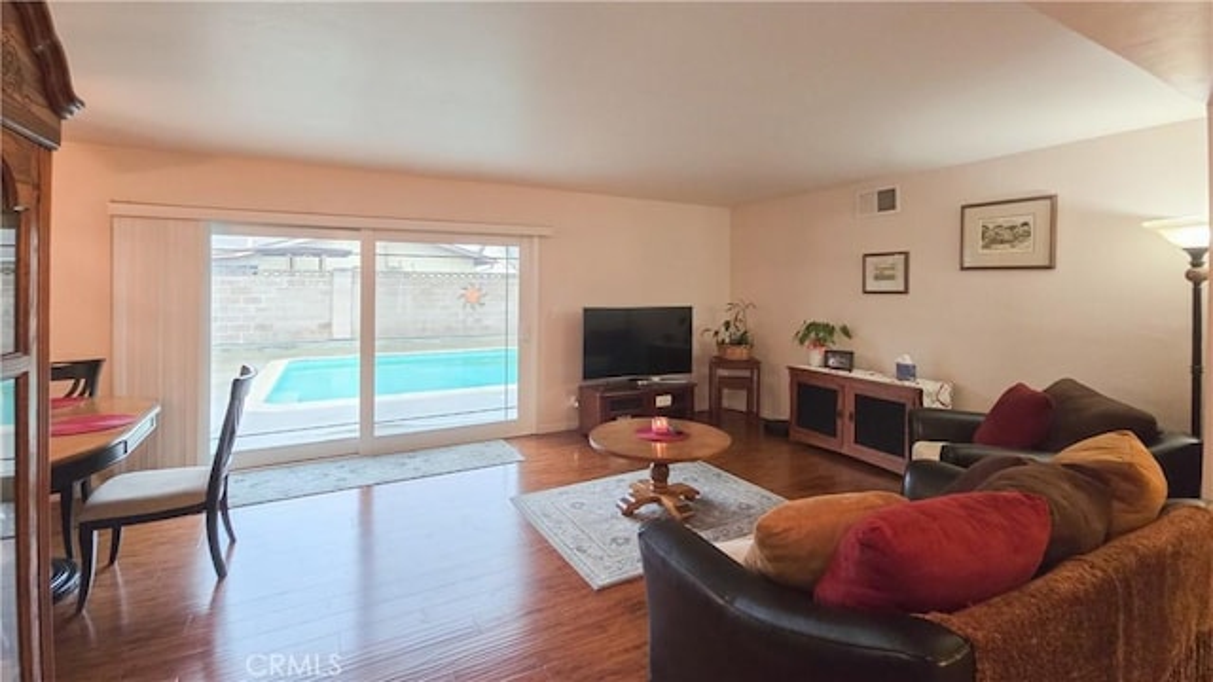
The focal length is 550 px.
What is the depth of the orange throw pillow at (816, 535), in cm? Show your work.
Edge pixels: (744, 563), (907, 500)
Actual size ~ 41.1 cm
Size in the image = sqrt((907 - 744)**2 + (563 - 500)**2) = 175 px
Distance = focal length * actual size / size in the image = 550 * 41.1 / 175 = 129.2 cm
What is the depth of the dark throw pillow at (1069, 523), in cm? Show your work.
Edge pixels: (1021, 463), (1088, 552)
Actual size ~ 27.8 cm
Size in the image = sqrt((1088 - 1021)**2 + (552 - 463)**2) = 111 px
Distance = focal length * actual size / size in the image = 550 * 27.8 / 111 = 137.7 cm
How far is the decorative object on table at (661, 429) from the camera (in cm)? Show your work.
Edge pixels: (636, 432), (685, 433)
Actual size ~ 29.5 cm
Size in the image = sqrt((685 - 636)**2 + (433 - 432)**2) = 49 px
Distance = focal length * actual size / size in the image = 550 * 29.5 / 49 = 331.1 cm
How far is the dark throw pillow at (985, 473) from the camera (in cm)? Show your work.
Edge pixels: (946, 493), (1019, 456)
Actual size ~ 25.9 cm
Size in the image = sqrt((1019 - 946)**2 + (493 - 456)**2) = 82 px
Distance = focal length * actual size / size in the image = 550 * 25.9 / 82 = 173.7 cm
